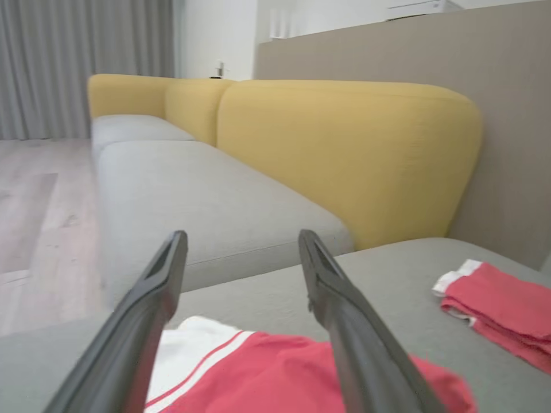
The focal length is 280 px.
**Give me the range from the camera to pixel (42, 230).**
It's 111.0 centimeters away.

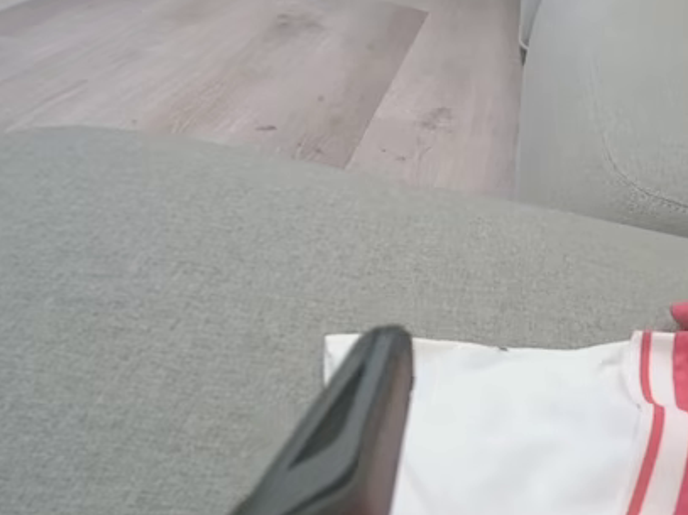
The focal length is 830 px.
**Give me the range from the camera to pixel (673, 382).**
It's 28.4 centimeters away.

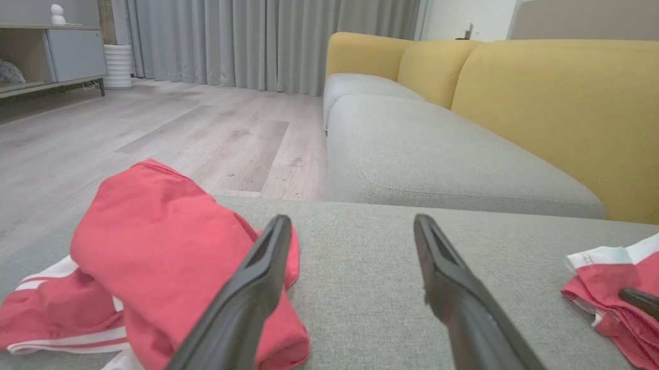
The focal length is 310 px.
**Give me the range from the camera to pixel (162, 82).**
It's 339.1 centimeters away.

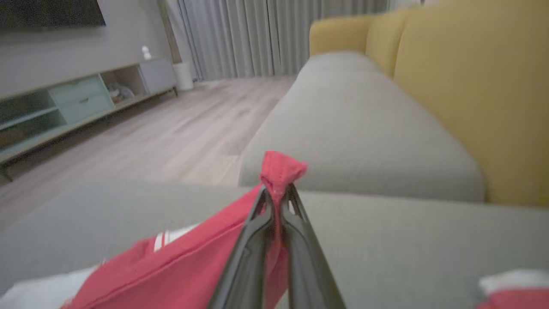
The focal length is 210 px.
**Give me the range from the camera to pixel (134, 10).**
It's 246.3 centimeters away.

